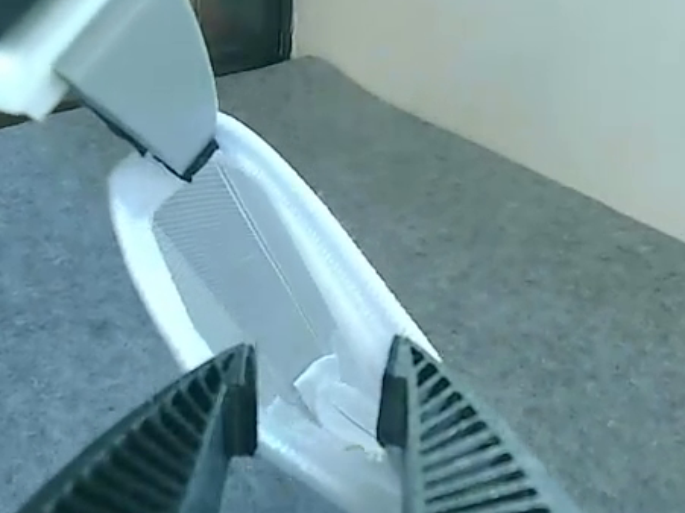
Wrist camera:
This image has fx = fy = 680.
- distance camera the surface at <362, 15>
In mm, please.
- about 640mm
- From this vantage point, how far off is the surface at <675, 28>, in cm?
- about 43.3cm
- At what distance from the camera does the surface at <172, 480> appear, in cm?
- about 9.4cm
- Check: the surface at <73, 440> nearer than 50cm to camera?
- yes
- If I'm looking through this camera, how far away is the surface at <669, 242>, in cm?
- about 44.5cm
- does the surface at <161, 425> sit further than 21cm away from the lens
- no
